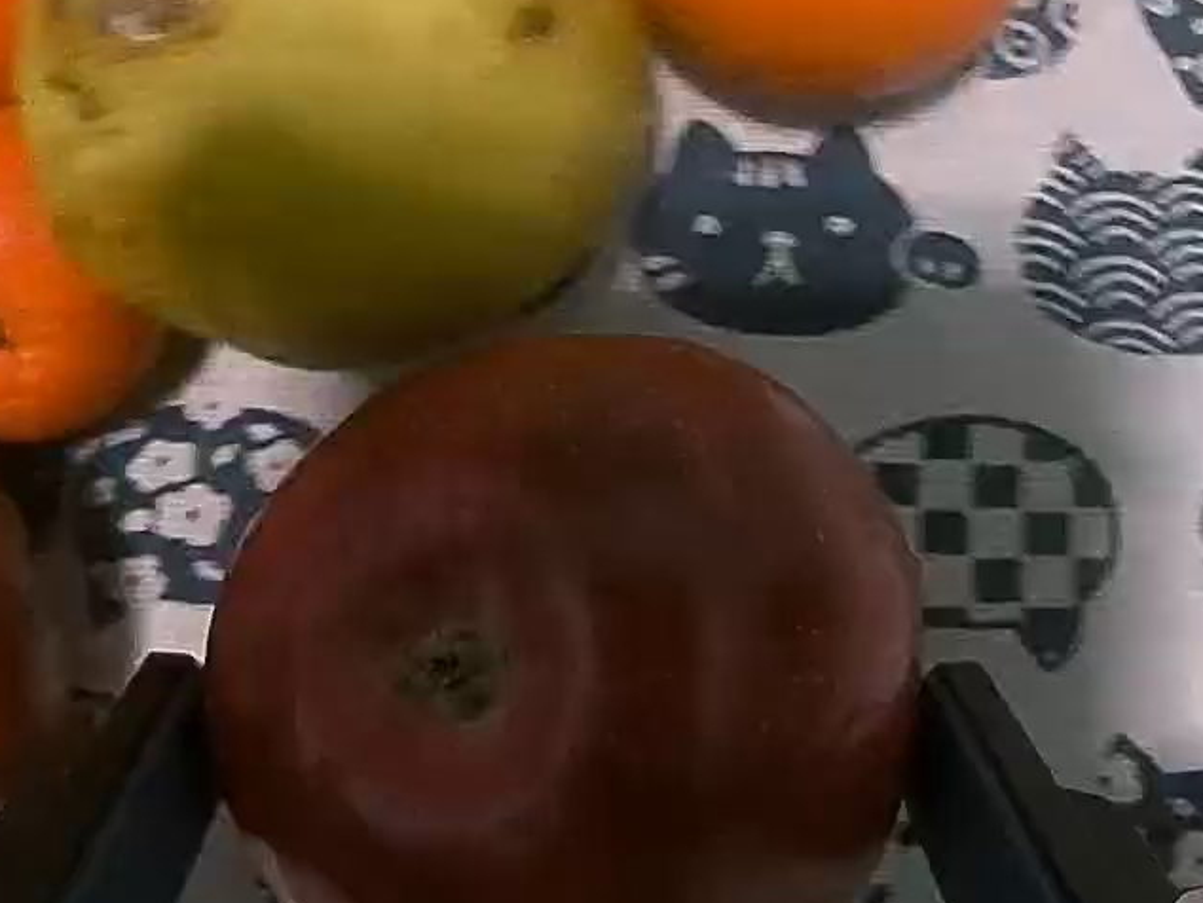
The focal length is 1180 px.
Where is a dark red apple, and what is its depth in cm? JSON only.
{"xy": [566, 674], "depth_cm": 8.6}
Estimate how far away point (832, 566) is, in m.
0.095
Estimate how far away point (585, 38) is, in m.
0.121
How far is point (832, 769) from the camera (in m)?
0.091
